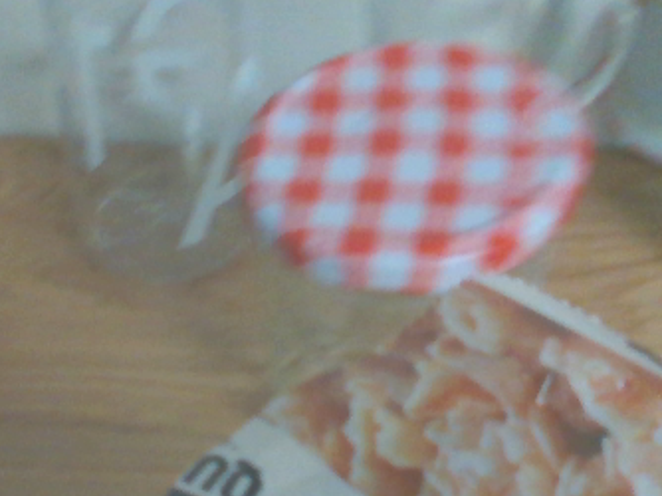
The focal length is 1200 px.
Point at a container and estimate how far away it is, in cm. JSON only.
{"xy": [411, 167], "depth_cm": 31.3}
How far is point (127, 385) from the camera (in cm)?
41.1
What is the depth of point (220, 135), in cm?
40.0
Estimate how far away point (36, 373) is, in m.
0.418
